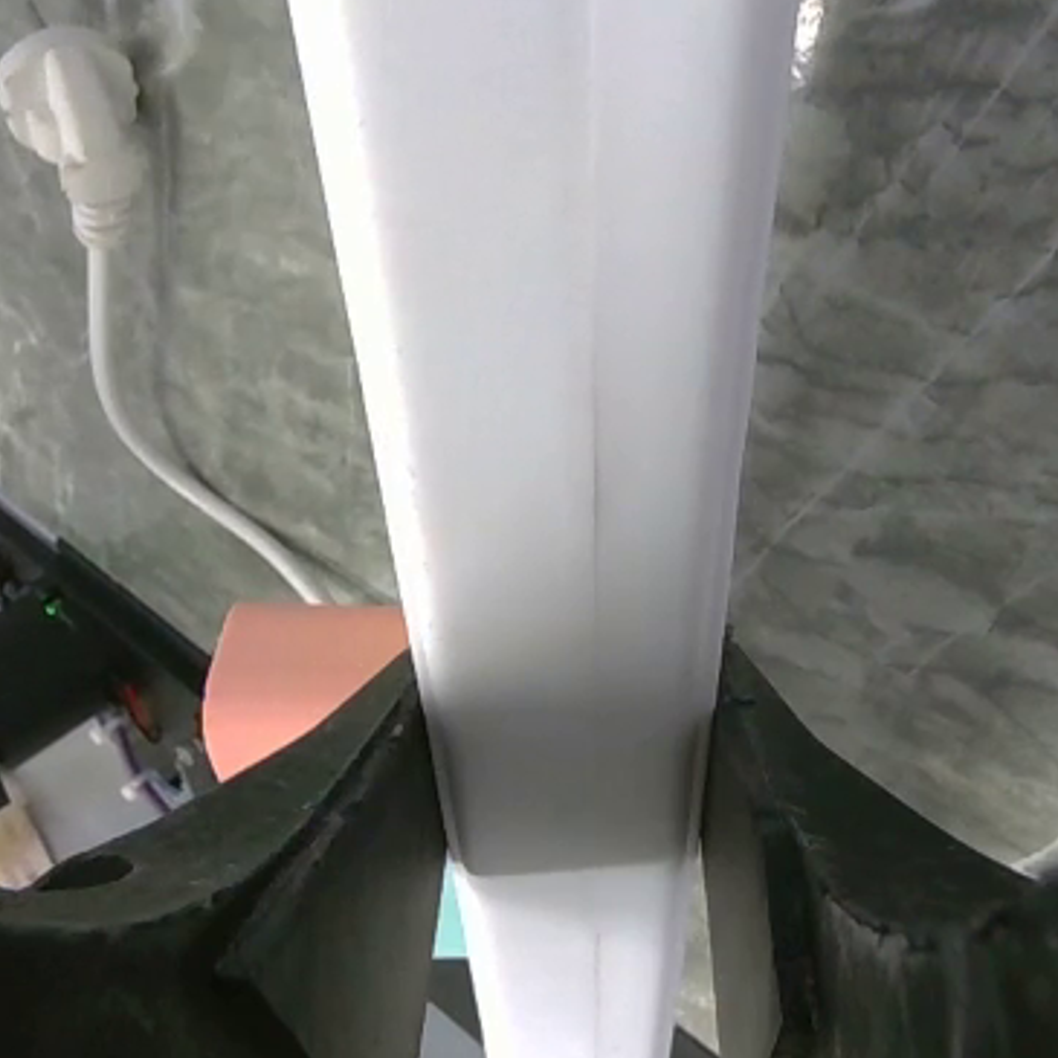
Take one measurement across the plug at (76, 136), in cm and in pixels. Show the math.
True span ≈ 2.7 cm
Edges: (42, 159), (135, 99)
Apparent span = sqrt((135 - 42)^2 + (159 - 99)^2) = 111 px
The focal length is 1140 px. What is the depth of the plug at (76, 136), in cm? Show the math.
Depth = focal length * true span / apparent span = 1140 * 2.7 / 111 = 27.7 cm
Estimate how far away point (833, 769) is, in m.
0.10
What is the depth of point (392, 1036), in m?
0.11
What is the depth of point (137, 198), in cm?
30.4
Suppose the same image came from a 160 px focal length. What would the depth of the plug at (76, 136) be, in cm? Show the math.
Depth = focal length * true span / apparent span = 160 * 2.7 / 111 = 3.9 cm
